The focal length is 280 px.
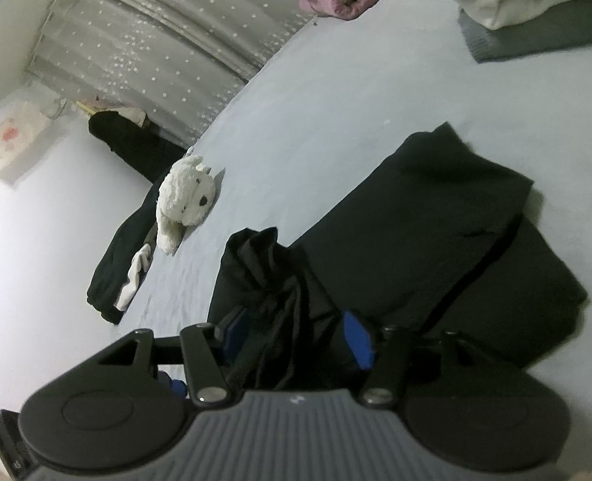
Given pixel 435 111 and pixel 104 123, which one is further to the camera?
pixel 104 123

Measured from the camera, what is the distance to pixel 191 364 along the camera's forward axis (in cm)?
6.8

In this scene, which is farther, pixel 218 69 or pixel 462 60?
pixel 218 69

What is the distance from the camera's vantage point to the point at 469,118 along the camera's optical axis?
17.7 cm

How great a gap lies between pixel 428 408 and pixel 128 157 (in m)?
2.750

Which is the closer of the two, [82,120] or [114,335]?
[114,335]

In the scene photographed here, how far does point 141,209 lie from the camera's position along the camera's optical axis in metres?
0.967

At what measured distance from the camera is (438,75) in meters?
0.225

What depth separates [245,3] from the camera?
1576mm

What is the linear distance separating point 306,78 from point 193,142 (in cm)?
222.2

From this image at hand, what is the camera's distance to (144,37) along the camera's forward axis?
162.8 cm

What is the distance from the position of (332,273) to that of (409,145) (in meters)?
0.097

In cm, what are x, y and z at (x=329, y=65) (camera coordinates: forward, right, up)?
(46.7, 6.5, 33.5)

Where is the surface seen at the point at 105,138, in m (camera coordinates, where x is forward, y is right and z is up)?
(2.015, -1.713, 0.927)

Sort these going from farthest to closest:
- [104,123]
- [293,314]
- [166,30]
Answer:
1. [104,123]
2. [166,30]
3. [293,314]

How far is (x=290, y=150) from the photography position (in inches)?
15.68

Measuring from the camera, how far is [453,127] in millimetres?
187

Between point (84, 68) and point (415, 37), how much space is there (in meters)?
2.849

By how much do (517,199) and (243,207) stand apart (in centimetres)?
36.9

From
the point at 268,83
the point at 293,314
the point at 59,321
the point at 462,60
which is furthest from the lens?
the point at 59,321

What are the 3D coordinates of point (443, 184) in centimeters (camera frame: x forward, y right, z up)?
(14.8, 8.6, 3.3)

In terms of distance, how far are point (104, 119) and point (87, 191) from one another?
695 millimetres

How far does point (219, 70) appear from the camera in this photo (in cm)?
197.3
